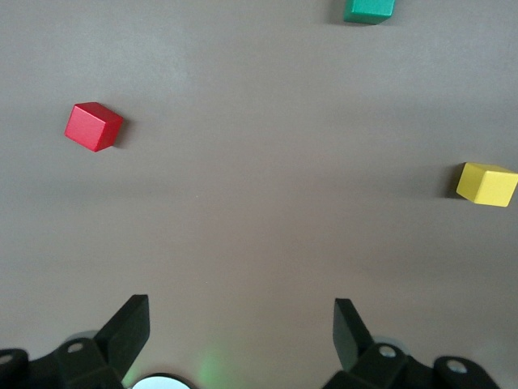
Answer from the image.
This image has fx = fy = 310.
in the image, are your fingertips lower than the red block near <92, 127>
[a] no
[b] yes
b
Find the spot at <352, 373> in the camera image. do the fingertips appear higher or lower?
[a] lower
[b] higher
b
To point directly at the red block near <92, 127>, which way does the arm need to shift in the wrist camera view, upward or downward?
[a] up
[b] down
a
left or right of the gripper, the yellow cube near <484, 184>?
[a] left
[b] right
b
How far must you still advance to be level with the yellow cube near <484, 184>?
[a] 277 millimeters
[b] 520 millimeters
a
